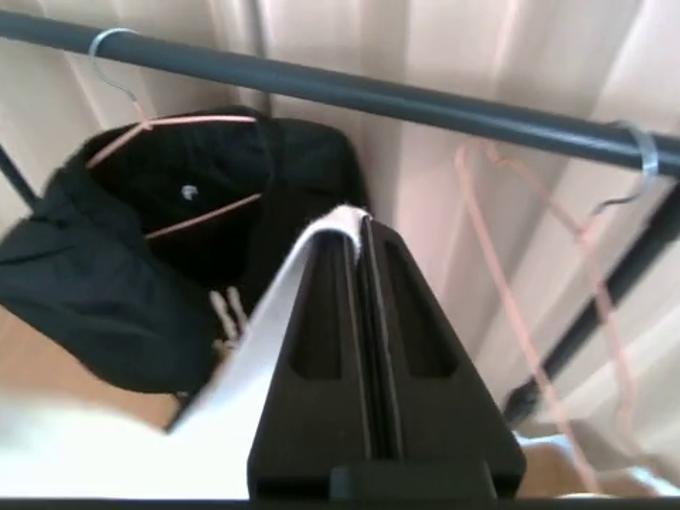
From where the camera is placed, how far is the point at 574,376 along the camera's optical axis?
973 millimetres

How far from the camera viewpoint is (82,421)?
1.361 metres

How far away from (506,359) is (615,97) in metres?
0.649

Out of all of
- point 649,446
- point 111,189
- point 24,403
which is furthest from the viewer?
point 24,403

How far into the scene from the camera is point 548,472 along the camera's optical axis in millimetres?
1292

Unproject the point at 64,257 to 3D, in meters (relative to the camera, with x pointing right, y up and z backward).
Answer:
(-0.284, -0.002, -0.459)

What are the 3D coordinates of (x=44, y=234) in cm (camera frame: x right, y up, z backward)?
(-29.7, 2.1, -44.6)

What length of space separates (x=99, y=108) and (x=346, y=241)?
0.853 meters

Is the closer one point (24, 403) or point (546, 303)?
point (546, 303)

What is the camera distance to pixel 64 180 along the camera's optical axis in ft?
1.433

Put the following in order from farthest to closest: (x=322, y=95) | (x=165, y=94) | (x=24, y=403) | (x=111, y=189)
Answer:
(x=24, y=403)
(x=165, y=94)
(x=111, y=189)
(x=322, y=95)

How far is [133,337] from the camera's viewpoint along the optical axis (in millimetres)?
542

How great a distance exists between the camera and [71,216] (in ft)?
1.462

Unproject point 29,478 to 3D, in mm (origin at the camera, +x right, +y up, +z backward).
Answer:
(-885, -635, -1257)

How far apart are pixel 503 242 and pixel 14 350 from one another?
158.2 cm

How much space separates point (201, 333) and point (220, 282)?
8.0 cm

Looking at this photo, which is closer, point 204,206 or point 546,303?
point 204,206

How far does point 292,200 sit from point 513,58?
1.003 ft

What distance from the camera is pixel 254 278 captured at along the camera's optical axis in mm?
556

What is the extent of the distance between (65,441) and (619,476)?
1.591 metres

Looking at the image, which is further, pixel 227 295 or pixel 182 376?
pixel 182 376

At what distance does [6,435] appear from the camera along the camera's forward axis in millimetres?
1321

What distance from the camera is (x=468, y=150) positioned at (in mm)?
638
